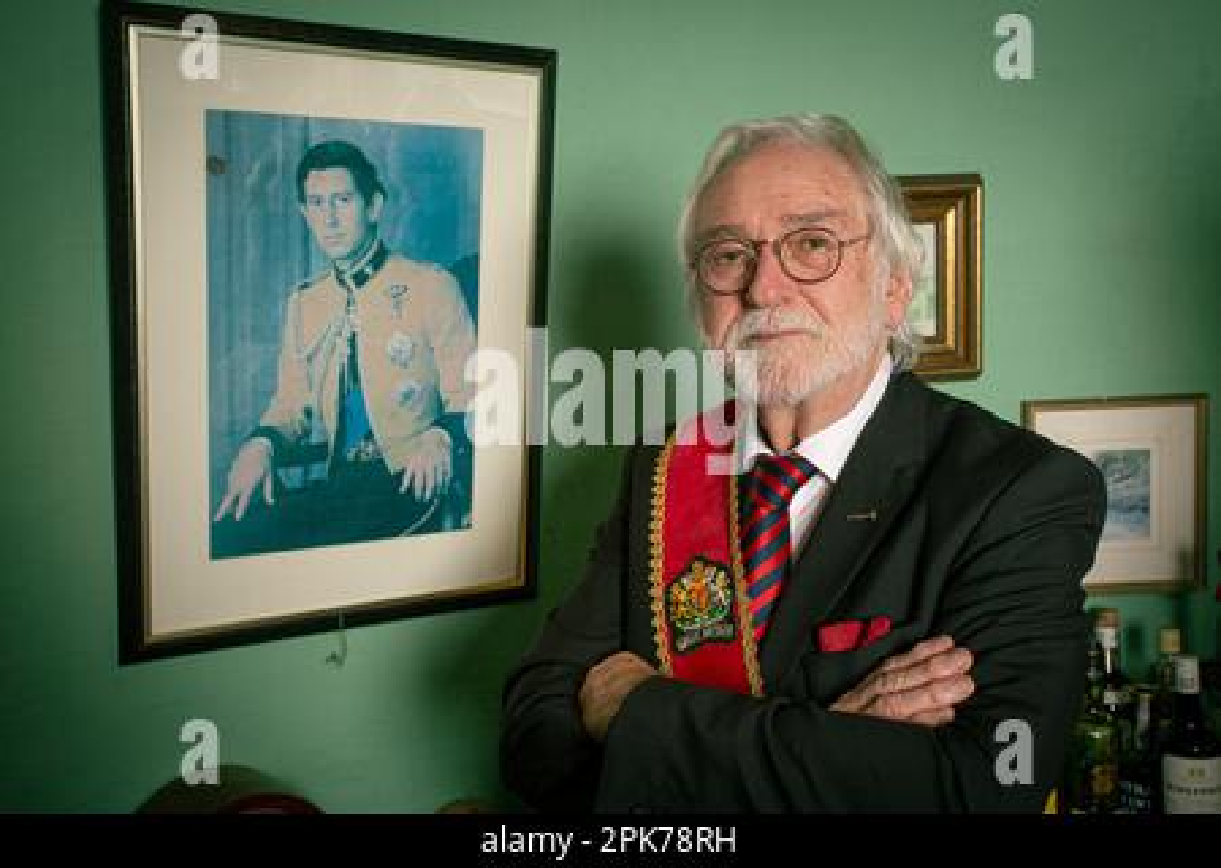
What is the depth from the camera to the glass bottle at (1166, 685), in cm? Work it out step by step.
Opposite edges: (1167, 625), (1161, 748)
True size across the view ≈ 22.0 cm
Apparent size = √((1167 − 1161)² + (748 − 625)²) = 123 px
Focal length ≈ 1100 px
Depth = focal length × true size / apparent size = 1100 × 22.0 / 123 = 196.7 cm
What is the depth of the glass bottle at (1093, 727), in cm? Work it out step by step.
Opposite edges: (1094, 641), (1093, 813)
True size across the view ≈ 30.3 cm
Apparent size = √((1094 − 1093)² + (813 − 641)²) = 172 px
Depth = focal length × true size / apparent size = 1100 × 30.3 / 172 = 193.8 cm
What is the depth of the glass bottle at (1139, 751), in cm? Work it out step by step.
Opposite edges: (1141, 688), (1140, 813)
True size across the view ≈ 22.1 cm
Apparent size = √((1141 − 1140)² + (813 − 688)²) = 125 px
Depth = focal length × true size / apparent size = 1100 × 22.1 / 125 = 194.5 cm
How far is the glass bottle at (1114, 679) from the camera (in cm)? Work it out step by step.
Opposite edges: (1101, 607), (1128, 751)
True size across the view ≈ 26.0 cm
Apparent size = √((1128 − 1101)² + (751 − 607)²) = 147 px
Depth = focal length × true size / apparent size = 1100 × 26.0 / 147 = 194.6 cm
